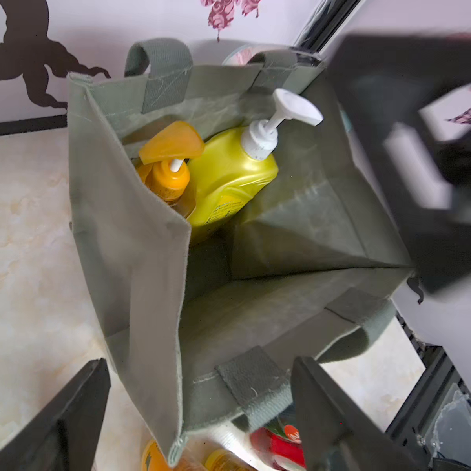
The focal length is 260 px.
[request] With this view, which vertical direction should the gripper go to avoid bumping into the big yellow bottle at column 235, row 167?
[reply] Down
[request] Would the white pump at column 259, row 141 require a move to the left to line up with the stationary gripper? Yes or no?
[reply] Yes
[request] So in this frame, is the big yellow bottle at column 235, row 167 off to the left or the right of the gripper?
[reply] Right
